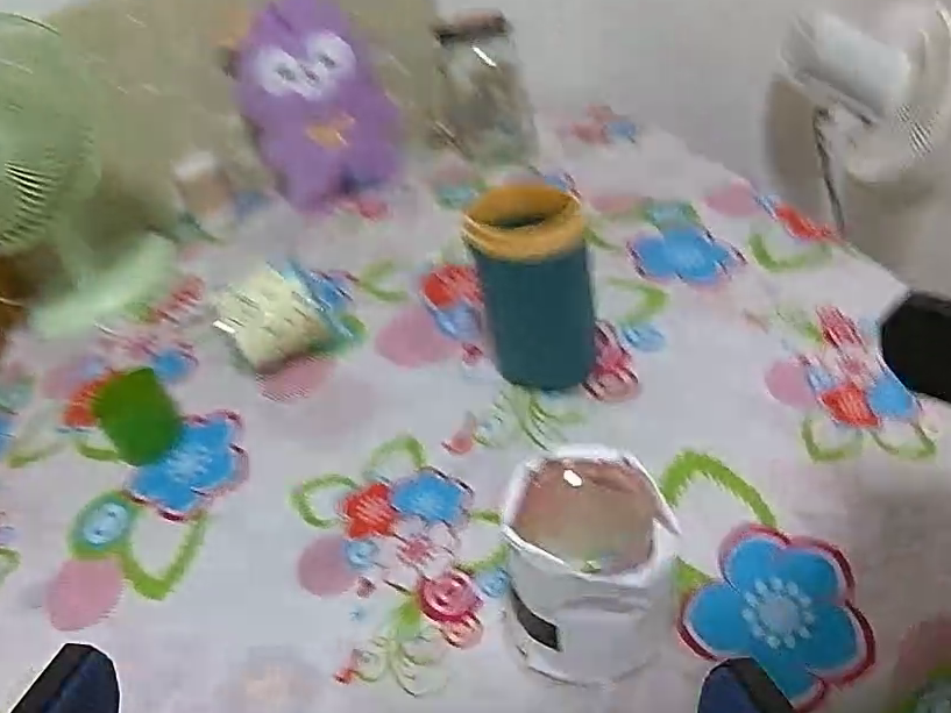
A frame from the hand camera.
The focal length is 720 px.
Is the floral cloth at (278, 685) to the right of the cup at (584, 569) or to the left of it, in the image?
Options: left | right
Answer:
left
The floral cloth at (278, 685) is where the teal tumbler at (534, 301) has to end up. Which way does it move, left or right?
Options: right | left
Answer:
left
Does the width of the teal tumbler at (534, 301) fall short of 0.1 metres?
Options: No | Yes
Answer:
Yes
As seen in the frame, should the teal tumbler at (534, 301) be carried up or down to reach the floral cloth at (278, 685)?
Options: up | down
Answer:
down
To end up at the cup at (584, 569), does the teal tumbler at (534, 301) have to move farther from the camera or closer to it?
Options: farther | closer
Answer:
closer
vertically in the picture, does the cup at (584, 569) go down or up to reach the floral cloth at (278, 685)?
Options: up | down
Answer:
down
